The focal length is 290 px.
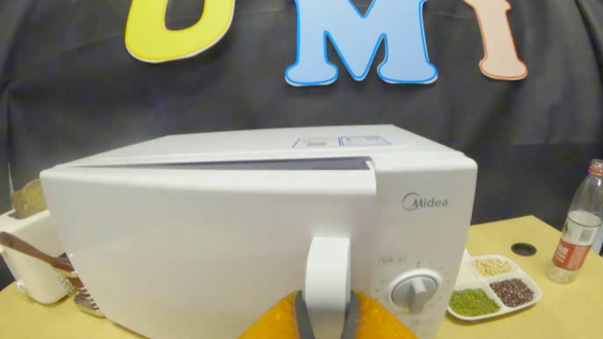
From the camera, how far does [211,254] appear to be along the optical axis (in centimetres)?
17.4

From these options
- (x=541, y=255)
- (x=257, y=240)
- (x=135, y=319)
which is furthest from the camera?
(x=541, y=255)

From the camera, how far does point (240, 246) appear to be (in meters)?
0.167

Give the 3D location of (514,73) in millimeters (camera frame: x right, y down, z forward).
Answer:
(577, -300, 567)

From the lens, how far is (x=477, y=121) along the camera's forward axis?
0.592 metres

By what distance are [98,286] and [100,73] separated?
2.028 ft

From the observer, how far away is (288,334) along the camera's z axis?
0.100m

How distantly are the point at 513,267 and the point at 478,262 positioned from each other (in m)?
0.069

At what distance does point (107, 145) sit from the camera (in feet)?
1.941

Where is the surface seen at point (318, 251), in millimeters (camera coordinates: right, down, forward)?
(8, 50, 144)

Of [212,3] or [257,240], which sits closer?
[257,240]

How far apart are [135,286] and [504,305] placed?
460 millimetres

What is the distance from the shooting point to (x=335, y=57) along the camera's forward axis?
585 mm

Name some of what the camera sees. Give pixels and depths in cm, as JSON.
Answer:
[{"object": "divided food tray", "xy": [491, 289], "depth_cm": 32.8}, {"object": "upright door handle", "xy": [327, 266], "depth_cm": 13.4}]

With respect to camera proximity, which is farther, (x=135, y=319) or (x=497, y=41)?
(x=497, y=41)

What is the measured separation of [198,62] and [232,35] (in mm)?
104

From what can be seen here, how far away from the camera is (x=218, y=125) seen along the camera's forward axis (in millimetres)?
610

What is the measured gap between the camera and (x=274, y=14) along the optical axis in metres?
0.563
